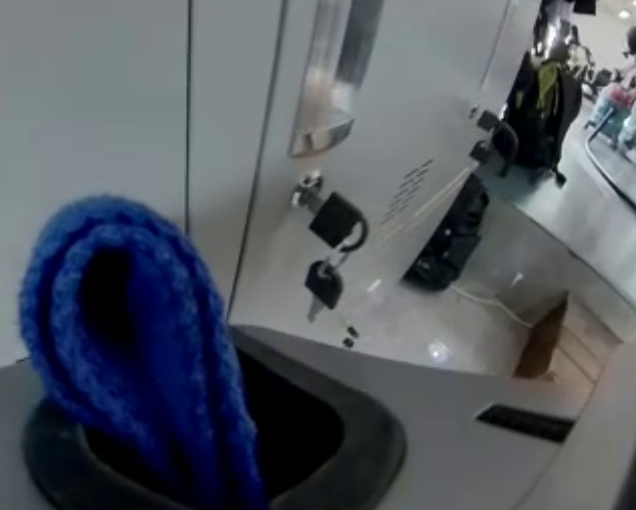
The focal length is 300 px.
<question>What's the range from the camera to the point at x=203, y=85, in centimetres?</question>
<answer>About 8.1cm from the camera.</answer>
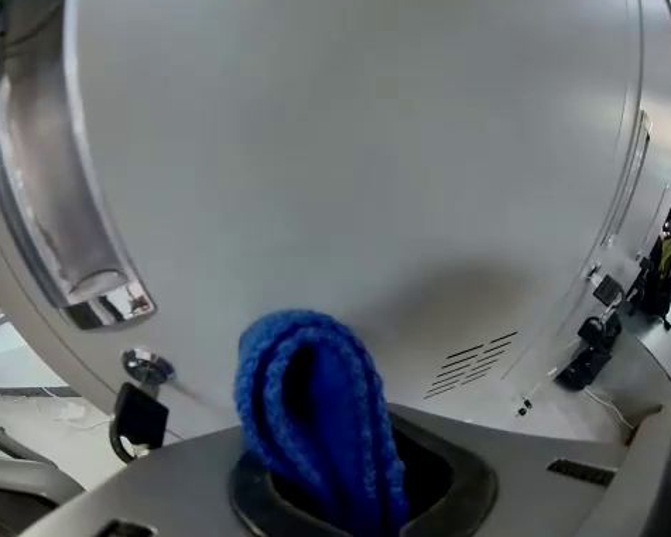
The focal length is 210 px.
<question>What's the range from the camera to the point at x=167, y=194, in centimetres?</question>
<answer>About 4.4cm from the camera.</answer>
